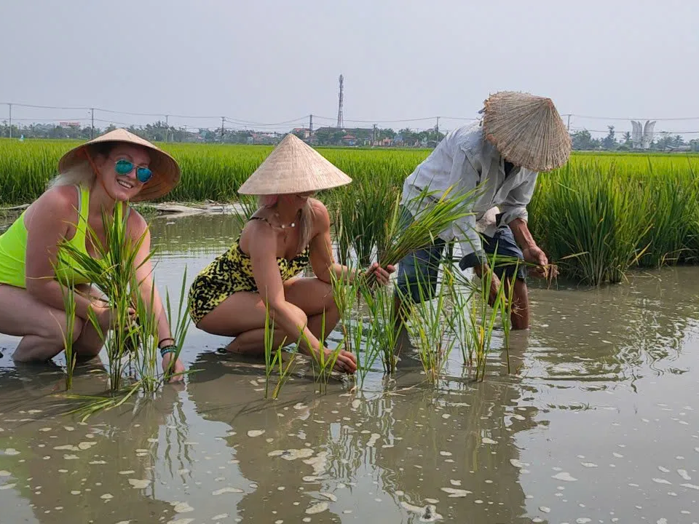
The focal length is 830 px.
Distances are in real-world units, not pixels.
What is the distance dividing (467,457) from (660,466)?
55 cm

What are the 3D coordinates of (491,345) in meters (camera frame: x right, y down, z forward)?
(0.64, 0.38, 3.78)

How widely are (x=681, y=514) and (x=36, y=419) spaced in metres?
1.93

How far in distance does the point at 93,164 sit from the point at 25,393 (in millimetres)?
859

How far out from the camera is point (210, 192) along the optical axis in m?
10.6

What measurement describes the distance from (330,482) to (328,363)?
841 millimetres

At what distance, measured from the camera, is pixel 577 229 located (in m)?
5.36

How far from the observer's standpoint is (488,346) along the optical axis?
10.2ft

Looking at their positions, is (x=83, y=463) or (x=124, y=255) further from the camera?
(x=124, y=255)

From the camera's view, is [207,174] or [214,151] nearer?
[207,174]

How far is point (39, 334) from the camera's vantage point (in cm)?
315

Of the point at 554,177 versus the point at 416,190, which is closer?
the point at 416,190

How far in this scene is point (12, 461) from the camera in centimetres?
232

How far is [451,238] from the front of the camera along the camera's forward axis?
348 centimetres

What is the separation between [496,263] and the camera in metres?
3.84

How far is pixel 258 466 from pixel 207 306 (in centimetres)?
121

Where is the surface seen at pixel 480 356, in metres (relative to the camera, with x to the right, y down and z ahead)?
(0.50, 0.36, 3.19)

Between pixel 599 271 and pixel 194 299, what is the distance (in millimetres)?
2896

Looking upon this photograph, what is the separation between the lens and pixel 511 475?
92.3 inches

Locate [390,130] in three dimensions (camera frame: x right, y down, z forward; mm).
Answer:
(1831, -5868, 37096)

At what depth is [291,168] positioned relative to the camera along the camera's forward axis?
9.78 feet

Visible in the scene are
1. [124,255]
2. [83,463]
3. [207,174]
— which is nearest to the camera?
[83,463]

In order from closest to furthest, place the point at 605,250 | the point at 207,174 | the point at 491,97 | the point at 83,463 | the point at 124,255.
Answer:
the point at 83,463 → the point at 124,255 → the point at 491,97 → the point at 605,250 → the point at 207,174
